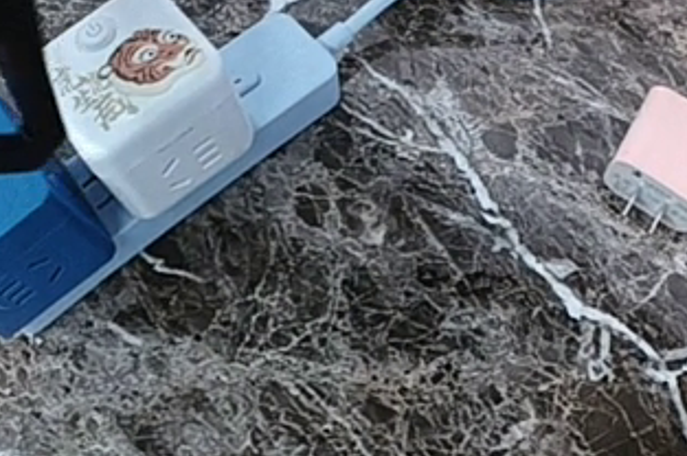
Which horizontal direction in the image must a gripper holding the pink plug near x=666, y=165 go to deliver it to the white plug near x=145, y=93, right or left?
Left.
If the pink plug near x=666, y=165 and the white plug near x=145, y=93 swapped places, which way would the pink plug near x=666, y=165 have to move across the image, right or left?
Left.
